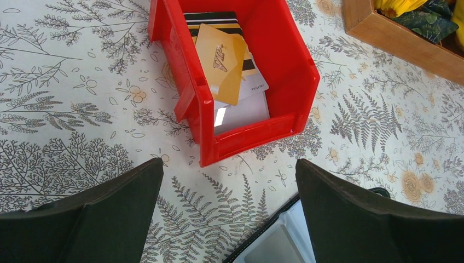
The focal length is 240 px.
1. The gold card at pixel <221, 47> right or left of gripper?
left
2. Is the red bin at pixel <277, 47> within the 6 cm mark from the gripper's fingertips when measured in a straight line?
no
